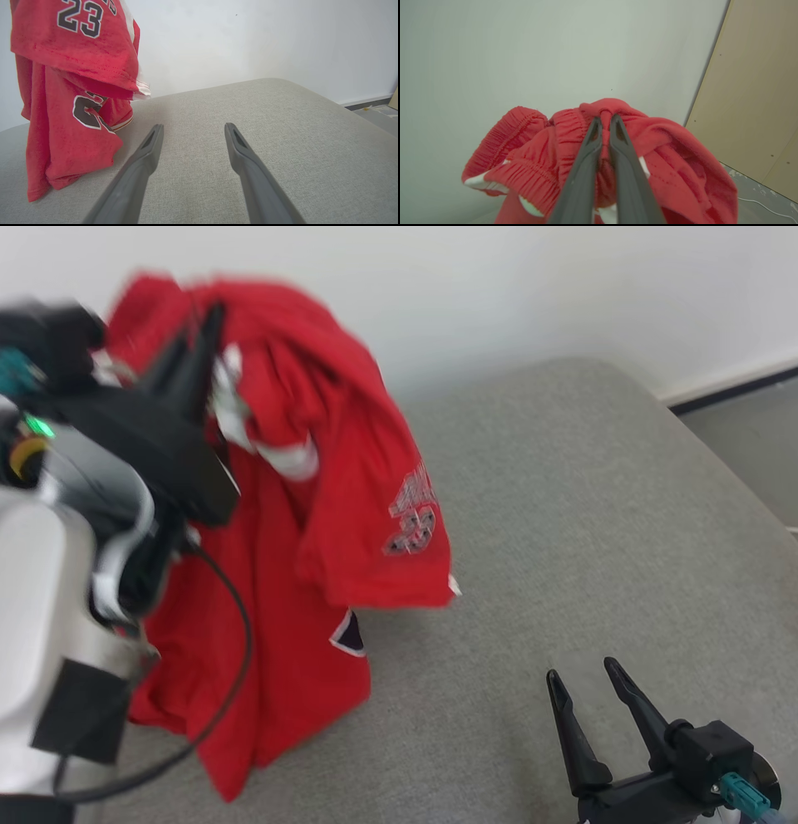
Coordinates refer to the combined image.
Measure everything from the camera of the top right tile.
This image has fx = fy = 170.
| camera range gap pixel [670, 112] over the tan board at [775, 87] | 14.3 inches |
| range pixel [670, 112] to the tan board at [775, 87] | 20.3 inches |
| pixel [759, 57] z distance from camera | 28.8 inches |
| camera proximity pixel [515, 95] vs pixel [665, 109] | pixel [515, 95] |
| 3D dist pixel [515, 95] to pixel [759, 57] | 41.0 inches |
